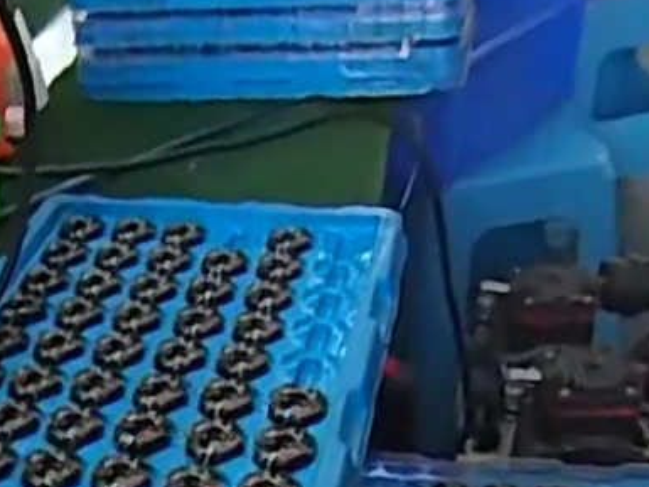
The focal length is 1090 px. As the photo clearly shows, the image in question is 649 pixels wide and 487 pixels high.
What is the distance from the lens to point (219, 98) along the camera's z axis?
1043 mm

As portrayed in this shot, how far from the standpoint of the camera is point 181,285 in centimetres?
71.7

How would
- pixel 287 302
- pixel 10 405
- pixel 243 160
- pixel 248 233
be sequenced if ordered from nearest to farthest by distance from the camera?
pixel 10 405 → pixel 287 302 → pixel 248 233 → pixel 243 160

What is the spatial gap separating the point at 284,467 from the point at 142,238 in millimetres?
273

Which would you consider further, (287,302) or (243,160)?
(243,160)

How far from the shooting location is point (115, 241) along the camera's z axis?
30.35 inches

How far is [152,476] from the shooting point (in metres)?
0.55

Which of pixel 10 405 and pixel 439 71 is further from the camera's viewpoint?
pixel 439 71

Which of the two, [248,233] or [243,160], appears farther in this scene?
[243,160]

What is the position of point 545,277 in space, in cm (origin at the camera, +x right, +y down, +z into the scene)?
(21.9, 3.6, 112.8)

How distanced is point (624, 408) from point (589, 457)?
0.06 m

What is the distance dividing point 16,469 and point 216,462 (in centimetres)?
10.9

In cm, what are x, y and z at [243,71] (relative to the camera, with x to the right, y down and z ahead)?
(-7.7, -16.0, 103.8)

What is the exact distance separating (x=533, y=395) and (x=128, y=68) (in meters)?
0.49

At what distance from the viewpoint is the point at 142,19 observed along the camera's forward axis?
1036 millimetres

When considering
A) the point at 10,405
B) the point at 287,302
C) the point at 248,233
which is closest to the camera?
the point at 10,405

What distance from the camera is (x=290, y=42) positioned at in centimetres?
102.7

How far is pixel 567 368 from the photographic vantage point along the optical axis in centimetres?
100.3

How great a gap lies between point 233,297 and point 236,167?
0.866 feet

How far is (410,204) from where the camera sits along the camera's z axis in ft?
3.38

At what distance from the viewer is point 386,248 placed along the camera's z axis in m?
0.73

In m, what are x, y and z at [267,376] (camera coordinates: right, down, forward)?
(-0.033, 0.078, 0.632)

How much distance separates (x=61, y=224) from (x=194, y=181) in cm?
16.8
